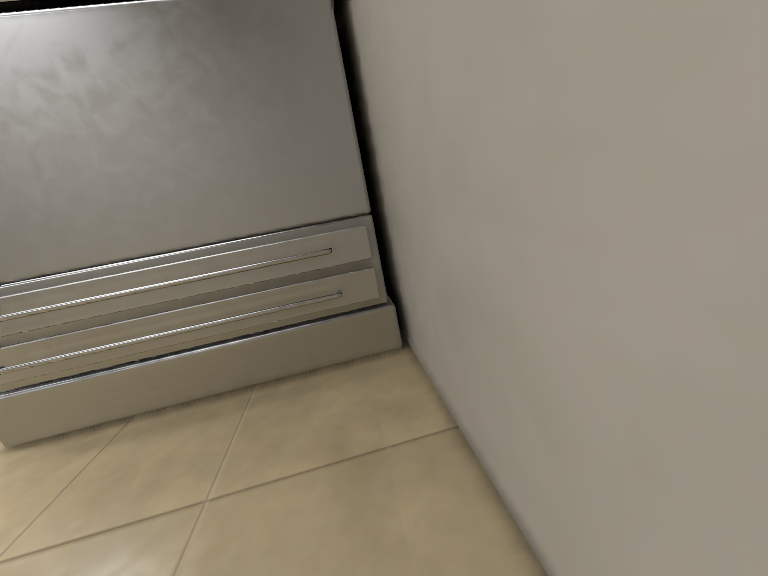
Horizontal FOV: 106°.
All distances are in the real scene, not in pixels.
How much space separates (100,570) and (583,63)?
966 mm

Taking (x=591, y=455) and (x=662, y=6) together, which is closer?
(x=662, y=6)

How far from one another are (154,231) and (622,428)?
1.104 m

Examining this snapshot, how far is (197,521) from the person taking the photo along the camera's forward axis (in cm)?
57.1

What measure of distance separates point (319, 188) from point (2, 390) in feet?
3.795

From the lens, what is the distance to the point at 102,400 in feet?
3.054

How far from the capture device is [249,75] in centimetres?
80.1

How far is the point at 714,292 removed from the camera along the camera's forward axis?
149 millimetres

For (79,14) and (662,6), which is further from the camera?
(79,14)

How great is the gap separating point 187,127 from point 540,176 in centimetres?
94.8

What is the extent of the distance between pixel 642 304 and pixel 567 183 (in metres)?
0.101

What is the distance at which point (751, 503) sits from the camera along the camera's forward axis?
6.03 inches

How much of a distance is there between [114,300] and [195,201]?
376 mm

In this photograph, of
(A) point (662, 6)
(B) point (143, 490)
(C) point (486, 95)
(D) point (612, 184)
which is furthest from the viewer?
(B) point (143, 490)

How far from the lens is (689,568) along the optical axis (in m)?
0.195

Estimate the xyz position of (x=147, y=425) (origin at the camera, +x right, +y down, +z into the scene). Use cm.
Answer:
(-74.2, 43.1, 90.7)

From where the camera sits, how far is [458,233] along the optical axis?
441 mm

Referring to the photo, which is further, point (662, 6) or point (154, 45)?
point (154, 45)

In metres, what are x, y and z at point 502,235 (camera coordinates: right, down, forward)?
(0.134, -0.059, 0.326)

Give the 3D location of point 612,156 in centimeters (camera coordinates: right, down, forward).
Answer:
(14.6, -8.4, 18.4)

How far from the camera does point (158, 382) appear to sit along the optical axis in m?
0.948

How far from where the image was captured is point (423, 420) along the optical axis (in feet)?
2.355

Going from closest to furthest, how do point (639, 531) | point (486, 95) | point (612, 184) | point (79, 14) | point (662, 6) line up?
point (662, 6) → point (612, 184) → point (639, 531) → point (486, 95) → point (79, 14)
